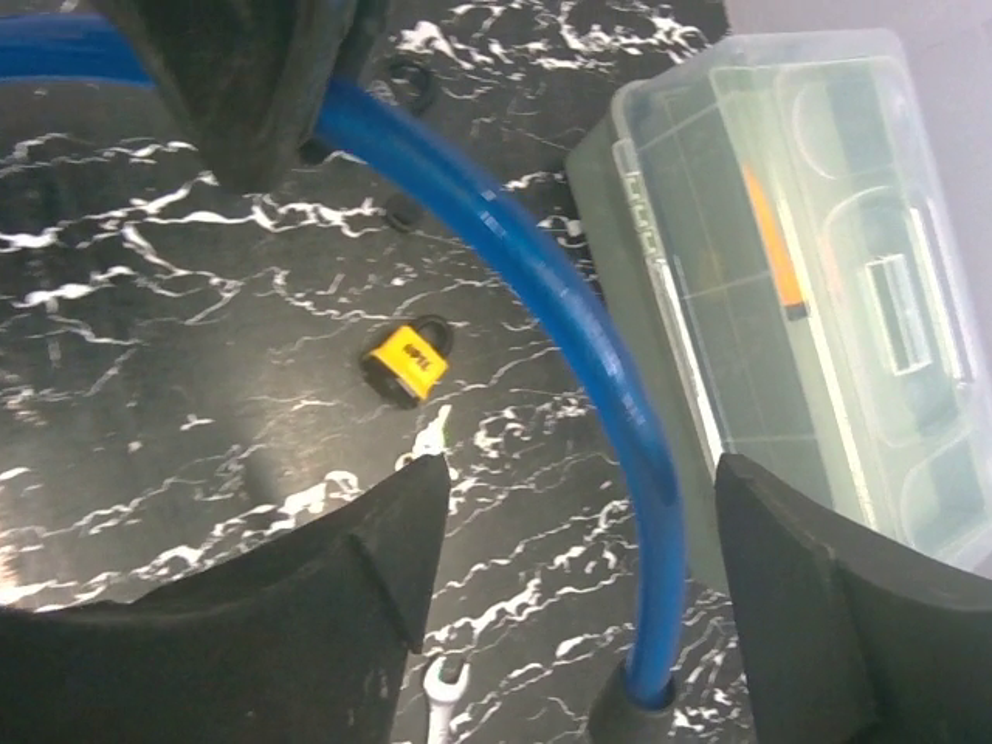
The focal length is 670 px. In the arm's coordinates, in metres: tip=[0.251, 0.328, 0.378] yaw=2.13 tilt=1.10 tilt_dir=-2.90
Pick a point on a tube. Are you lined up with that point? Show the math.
Tube: pixel (34, 47)
Spot straight below the gripper: (297, 468)
Offset right in the image ≈ -0.098 m
Offset up in the image ≈ 0.073 m
Image right, in the arm's axes = (cos(yaw), sin(yaw)) = (cos(2.13), sin(2.13)) = (-0.531, 0.848)
Image up, in the arm's axes = (-sin(yaw), cos(yaw)) = (-0.848, -0.531)
Move = offset right × image right + offset up × image up = -0.098 × (-0.531, 0.848) + 0.073 × (-0.848, -0.531) = (-0.010, -0.122) m
Goal = tip + move = (0.251, 0.328) + (-0.010, -0.122) = (0.241, 0.206) m
Distance to move = √((-0.010)² + (-0.122)²) = 0.122 m
Lined up (within 0.02 m)? 0.122 ≥ 0.02, so no
